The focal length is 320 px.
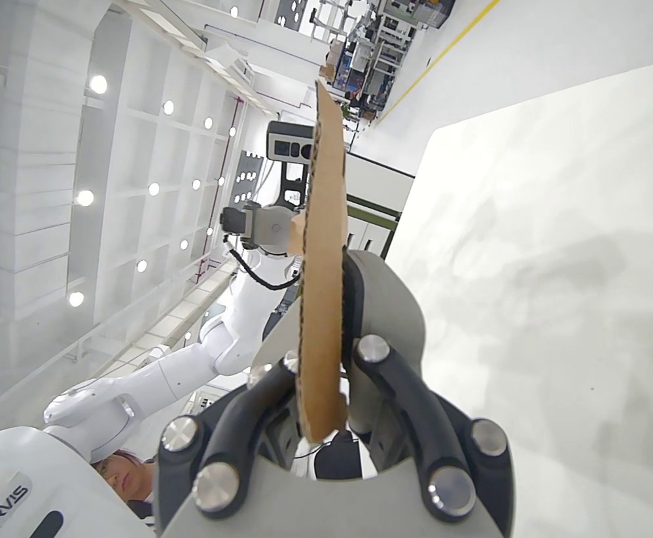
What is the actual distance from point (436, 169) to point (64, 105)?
510.6 cm

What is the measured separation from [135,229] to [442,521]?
20.332 ft

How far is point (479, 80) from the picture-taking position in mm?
1883

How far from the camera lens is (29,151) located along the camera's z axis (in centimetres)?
364.3

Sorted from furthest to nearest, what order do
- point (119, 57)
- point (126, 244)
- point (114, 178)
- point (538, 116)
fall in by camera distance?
point (126, 244), point (114, 178), point (119, 57), point (538, 116)

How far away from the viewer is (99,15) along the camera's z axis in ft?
11.905

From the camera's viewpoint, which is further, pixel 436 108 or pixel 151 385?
pixel 436 108

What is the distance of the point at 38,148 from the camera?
3.725 meters

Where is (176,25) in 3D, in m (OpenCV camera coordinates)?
(-2.028, -3.295, 4.058)

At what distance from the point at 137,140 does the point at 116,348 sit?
352.3 centimetres

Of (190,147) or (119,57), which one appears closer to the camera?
(119,57)

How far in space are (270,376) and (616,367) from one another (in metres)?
0.197

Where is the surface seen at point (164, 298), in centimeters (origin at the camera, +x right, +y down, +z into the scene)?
(-323.0, 54.3, 634.1)

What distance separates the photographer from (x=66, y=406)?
533mm

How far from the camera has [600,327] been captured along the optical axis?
17.3 cm

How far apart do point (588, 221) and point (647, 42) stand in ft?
3.921

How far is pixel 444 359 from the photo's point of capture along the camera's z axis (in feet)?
1.178

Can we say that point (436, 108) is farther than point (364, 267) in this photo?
Yes

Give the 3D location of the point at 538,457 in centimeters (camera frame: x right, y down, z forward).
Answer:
(14.5, 13.0, 19.4)

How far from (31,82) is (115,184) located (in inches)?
61.70

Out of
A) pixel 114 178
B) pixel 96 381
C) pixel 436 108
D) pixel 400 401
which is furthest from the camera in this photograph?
pixel 114 178

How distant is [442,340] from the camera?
0.376 metres

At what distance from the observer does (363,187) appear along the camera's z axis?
1603mm
